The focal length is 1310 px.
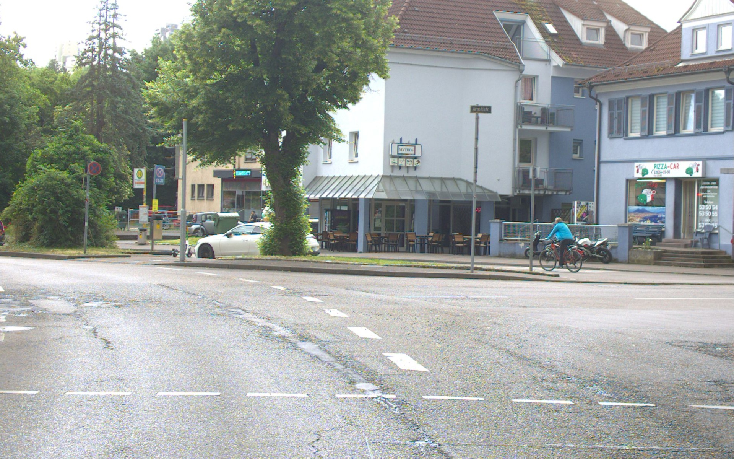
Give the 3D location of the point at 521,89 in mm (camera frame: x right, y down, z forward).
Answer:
(6973, -5975, 58253)

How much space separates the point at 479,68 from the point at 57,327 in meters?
43.6

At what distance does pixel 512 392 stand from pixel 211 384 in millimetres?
2547

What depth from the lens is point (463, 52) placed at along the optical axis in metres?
57.1

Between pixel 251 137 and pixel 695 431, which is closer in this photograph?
pixel 695 431

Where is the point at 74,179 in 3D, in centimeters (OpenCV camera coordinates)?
(-964, -151, 4353)

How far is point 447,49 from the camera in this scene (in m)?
56.7

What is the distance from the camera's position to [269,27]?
33.1m

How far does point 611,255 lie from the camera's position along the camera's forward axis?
158ft

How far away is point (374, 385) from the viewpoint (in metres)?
11.2

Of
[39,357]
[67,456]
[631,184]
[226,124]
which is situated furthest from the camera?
[631,184]

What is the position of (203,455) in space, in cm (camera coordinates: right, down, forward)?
(-97, 138, 790)

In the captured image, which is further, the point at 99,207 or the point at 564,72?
the point at 564,72

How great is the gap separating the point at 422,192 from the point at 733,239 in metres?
13.9

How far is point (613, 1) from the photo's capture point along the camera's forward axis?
65461 millimetres

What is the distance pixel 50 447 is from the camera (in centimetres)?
819

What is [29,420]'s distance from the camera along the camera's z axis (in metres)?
9.06

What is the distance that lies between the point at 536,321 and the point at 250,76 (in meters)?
21.4

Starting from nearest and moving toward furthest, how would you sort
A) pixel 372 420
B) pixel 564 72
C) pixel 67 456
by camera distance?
1. pixel 67 456
2. pixel 372 420
3. pixel 564 72

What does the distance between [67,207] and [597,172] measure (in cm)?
2777

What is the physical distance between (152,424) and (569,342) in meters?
7.88

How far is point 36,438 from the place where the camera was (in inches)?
330

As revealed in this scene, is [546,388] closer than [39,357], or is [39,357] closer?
[546,388]
